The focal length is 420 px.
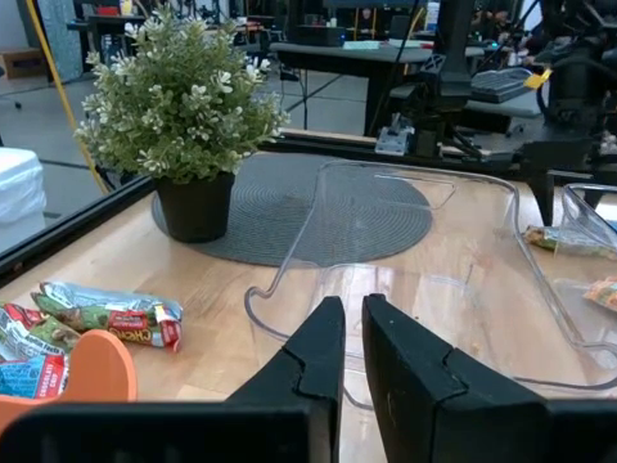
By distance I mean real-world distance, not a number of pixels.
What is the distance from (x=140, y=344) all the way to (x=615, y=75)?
50.2cm

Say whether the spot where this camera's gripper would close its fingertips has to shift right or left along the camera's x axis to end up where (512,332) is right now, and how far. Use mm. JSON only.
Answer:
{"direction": "right", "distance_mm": 166}

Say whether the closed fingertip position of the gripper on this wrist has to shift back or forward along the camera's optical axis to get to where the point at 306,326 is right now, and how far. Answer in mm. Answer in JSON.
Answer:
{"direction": "back", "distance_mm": 24}

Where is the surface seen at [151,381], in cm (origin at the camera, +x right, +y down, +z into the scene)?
(-11.2, 10.7, 29.5)

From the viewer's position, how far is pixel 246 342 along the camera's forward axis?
33.4cm

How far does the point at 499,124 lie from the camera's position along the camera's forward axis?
1037 millimetres

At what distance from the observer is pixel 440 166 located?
72.9 centimetres

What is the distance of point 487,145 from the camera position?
2.795 ft

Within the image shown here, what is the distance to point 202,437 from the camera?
36 millimetres

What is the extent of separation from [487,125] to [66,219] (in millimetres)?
968

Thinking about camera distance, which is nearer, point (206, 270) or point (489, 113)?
point (206, 270)

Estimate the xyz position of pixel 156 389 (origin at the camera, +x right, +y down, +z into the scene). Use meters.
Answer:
(-0.107, 0.111, 0.290)

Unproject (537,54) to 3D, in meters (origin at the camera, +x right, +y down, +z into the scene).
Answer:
(0.266, -0.205, 0.480)

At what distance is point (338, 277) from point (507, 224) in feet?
0.886

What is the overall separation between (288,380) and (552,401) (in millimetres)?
38

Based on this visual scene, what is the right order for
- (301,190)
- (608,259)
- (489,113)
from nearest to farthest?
(608,259) → (301,190) → (489,113)

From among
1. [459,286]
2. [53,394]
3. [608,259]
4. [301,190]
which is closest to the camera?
[53,394]

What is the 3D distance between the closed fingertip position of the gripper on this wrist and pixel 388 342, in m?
0.030

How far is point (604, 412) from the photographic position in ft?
0.114

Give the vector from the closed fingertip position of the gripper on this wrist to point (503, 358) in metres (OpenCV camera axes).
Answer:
(0.144, 0.081, 0.218)

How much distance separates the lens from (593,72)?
1.400 feet

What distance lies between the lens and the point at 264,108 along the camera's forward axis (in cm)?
41.0

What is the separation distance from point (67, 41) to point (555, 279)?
18.396ft

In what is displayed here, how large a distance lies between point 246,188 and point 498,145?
54.1 cm

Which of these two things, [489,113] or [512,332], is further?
[489,113]

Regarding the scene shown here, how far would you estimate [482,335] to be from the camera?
13.84 inches

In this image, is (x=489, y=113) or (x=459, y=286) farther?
(x=489, y=113)
